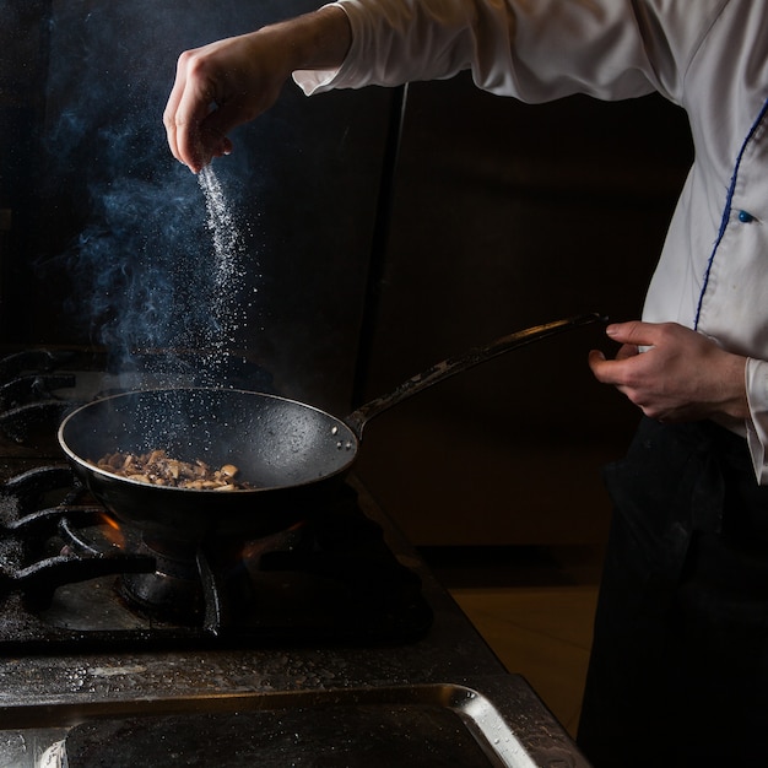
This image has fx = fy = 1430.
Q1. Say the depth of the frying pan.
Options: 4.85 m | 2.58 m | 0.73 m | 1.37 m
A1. 1.37 m

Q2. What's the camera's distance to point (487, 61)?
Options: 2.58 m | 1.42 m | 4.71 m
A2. 1.42 m

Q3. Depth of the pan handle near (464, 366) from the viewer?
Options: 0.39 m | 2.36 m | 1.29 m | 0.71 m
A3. 1.29 m

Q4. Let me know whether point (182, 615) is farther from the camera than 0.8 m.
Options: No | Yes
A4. Yes

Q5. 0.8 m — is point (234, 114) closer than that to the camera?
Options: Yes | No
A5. No

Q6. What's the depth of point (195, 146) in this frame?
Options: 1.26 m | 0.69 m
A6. 1.26 m

